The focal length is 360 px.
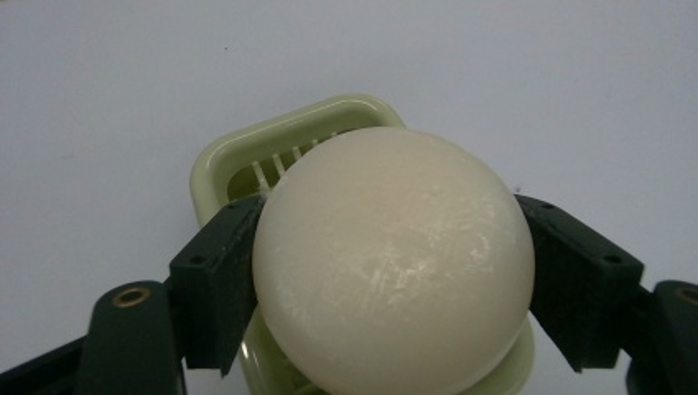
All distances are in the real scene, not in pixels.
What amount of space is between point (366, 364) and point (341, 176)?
0.038 m

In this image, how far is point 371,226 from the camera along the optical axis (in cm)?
7.3

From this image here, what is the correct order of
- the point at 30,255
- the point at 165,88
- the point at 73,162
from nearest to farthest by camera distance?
the point at 30,255, the point at 73,162, the point at 165,88

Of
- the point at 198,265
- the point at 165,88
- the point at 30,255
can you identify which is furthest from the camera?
the point at 165,88

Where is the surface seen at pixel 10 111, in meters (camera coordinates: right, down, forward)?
(-0.173, -0.044, 0.181)

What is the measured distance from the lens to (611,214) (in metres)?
0.159

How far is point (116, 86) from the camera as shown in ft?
0.621

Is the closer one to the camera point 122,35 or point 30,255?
point 30,255

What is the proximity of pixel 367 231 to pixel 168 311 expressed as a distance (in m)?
0.039

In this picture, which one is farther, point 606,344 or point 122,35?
point 122,35

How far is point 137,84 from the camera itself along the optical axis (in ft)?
0.624

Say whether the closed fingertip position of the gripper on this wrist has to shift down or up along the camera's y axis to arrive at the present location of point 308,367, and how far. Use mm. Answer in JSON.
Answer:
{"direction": "down", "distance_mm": 26}

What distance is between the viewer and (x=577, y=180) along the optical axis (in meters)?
0.167

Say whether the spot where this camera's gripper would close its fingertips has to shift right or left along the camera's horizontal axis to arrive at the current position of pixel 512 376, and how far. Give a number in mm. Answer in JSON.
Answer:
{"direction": "right", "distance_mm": 37}

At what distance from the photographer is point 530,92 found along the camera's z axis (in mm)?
190

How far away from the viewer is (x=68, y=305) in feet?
0.458

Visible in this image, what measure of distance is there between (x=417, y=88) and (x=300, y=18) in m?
0.085

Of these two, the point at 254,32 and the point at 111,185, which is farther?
the point at 254,32

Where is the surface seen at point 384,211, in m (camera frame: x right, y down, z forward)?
(0.007, 0.003, 0.074)

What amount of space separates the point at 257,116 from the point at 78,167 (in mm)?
87

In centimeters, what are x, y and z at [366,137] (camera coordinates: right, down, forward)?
(0.4, -1.5, 8.7)

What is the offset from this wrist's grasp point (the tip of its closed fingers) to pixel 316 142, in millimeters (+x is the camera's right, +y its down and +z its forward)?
(-23, -31, 36)

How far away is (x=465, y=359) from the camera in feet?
0.221

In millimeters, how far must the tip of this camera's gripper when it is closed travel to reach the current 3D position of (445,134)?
84

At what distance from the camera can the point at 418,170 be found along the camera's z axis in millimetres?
78

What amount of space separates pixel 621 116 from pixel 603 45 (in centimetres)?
5.3

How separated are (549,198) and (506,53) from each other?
0.092 m
